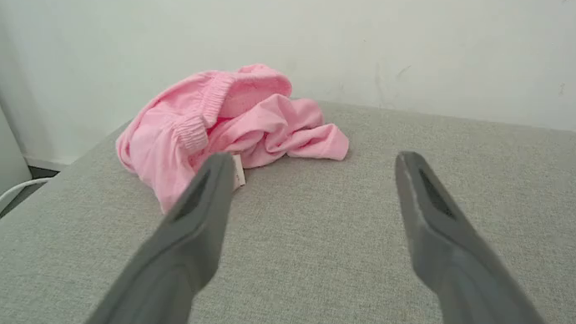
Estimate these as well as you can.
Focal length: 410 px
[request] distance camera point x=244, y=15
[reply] About 65.8 centimeters.
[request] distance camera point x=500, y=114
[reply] About 59.9 centimeters.
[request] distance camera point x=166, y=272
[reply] About 7.8 centimeters.
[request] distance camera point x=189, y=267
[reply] About 8.4 centimeters.
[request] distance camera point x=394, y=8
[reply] About 57.1 centimeters.
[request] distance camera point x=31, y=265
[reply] About 32.1 centimeters.
